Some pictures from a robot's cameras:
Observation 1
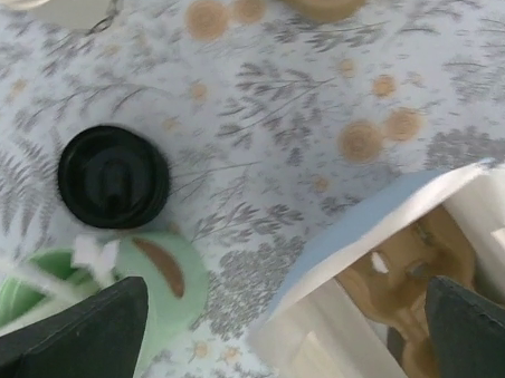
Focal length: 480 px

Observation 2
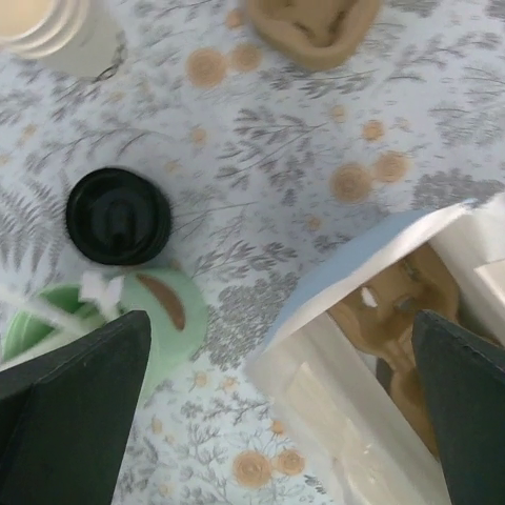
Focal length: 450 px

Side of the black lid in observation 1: left.
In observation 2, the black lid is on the left.
